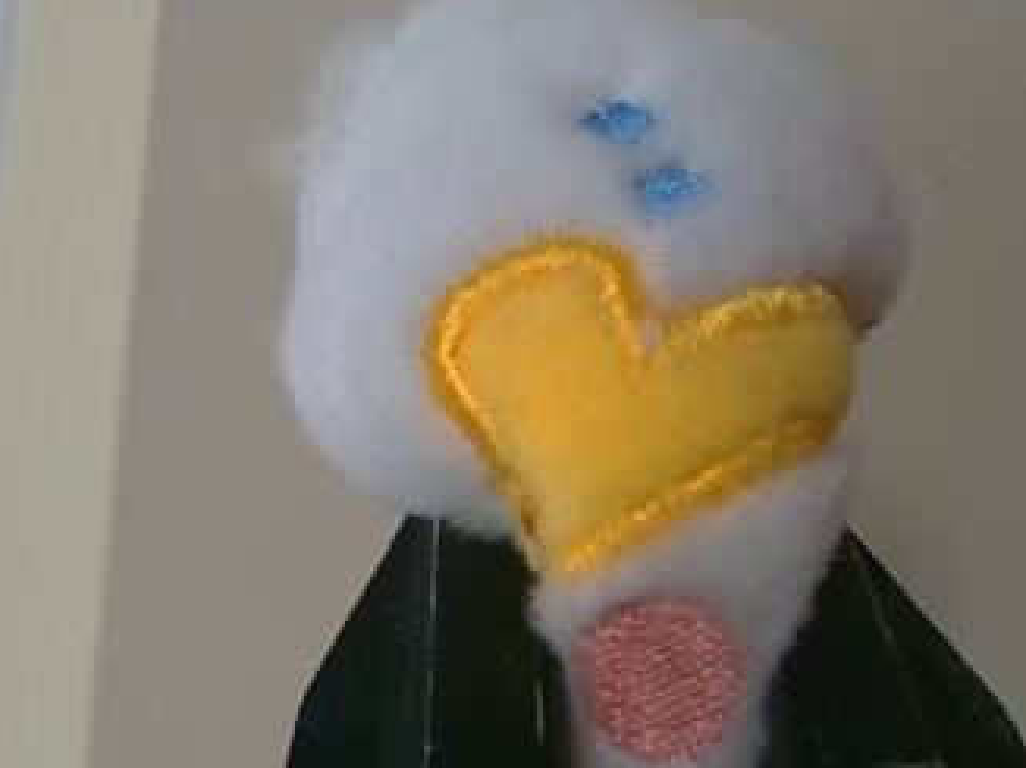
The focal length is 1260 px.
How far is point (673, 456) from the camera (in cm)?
6.4
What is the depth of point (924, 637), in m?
0.068
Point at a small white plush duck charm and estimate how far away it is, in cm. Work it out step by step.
Location: (603, 236)
Endpoints: (317, 441), (828, 559)
Size in the image = √((828 − 317)² + (559 − 441)²) = 524 px
Actual size ≈ 2.9 cm
Depth = focal length × actual size / size in the image = 1260 × 2.9 / 524 = 7.0 cm
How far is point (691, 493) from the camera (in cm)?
6.4
